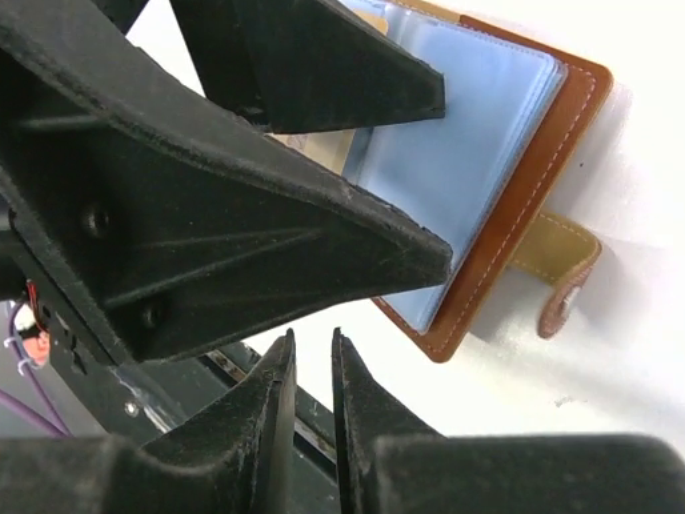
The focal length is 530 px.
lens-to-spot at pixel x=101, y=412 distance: 40.1 centimeters
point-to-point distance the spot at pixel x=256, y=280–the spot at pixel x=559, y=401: 11.8 centimeters
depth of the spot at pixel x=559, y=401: 17.8 centimeters
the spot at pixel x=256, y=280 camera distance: 12.5 centimeters
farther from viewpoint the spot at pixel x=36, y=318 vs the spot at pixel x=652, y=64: The spot at pixel x=36, y=318
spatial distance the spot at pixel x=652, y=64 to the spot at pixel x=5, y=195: 16.2 centimeters
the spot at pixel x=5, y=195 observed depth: 8.6 centimeters
